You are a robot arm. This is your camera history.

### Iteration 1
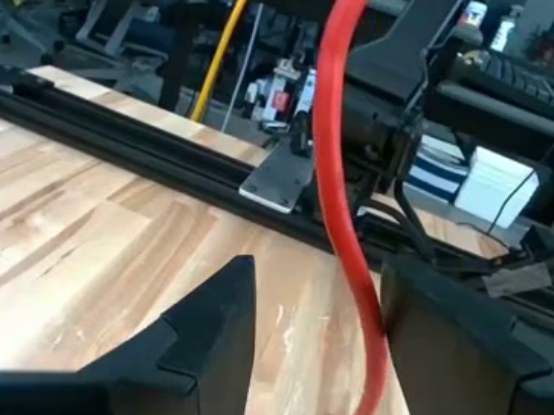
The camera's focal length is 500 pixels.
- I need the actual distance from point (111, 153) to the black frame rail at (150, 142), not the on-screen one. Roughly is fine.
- around 0.05 m
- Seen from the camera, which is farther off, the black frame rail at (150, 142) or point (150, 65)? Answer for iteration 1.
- point (150, 65)

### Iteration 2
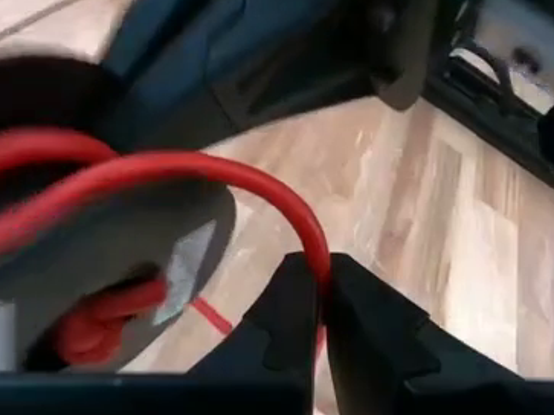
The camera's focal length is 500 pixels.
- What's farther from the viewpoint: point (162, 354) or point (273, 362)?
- point (162, 354)

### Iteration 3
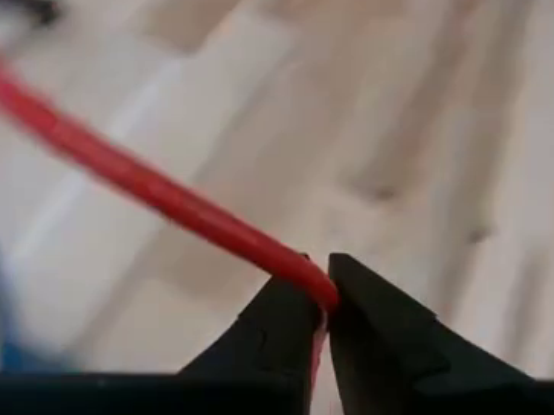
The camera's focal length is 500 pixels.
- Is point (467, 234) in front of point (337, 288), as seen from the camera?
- no
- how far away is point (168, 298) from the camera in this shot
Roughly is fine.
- around 0.20 m
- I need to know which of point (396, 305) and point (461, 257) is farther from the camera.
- point (461, 257)
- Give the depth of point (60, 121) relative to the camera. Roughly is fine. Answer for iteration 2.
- around 0.09 m
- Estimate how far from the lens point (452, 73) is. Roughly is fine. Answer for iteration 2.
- around 0.44 m
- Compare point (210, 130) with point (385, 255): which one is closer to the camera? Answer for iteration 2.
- point (210, 130)
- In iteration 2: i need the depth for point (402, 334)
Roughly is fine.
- around 0.07 m
